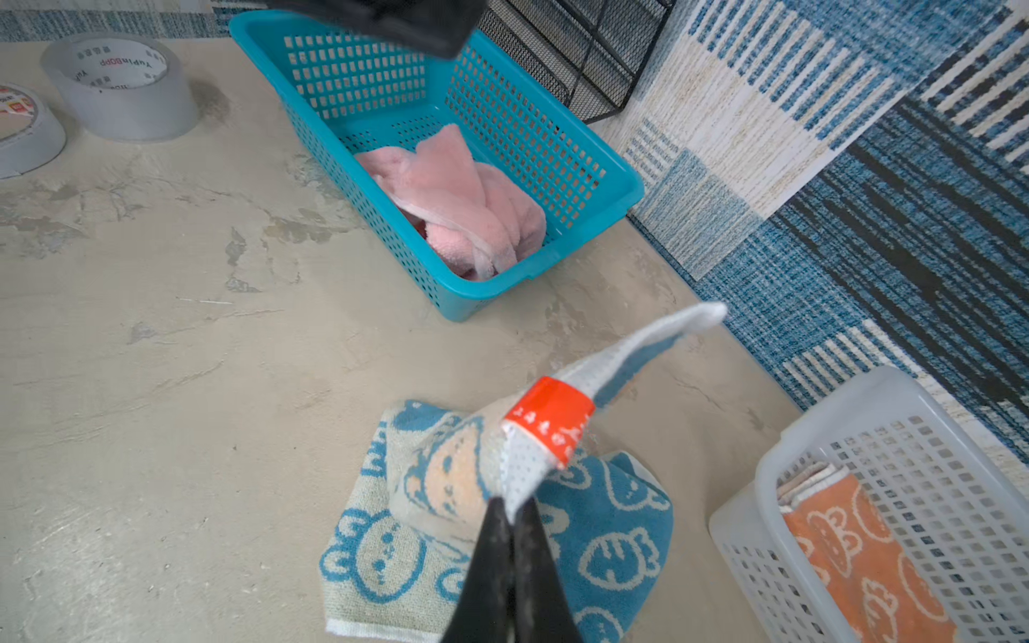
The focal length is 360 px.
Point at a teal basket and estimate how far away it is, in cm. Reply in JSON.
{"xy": [366, 95], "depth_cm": 44.2}
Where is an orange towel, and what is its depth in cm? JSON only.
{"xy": [891, 608], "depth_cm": 31.6}
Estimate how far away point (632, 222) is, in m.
0.554
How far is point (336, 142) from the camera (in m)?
0.281
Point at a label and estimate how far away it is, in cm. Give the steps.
Location: (552, 411)
Opposite edges: (522, 397), (581, 437)
Size in the image = √((581 - 522)² + (437 - 397)²) = 71 px
True size ≈ 1.7 cm
Distance from the camera = focal length · true size / size in the image = 360 · 1.7 / 71 = 8.6 cm
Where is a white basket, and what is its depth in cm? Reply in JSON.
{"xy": [930, 494], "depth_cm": 34.1}
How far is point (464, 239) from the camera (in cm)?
26.7
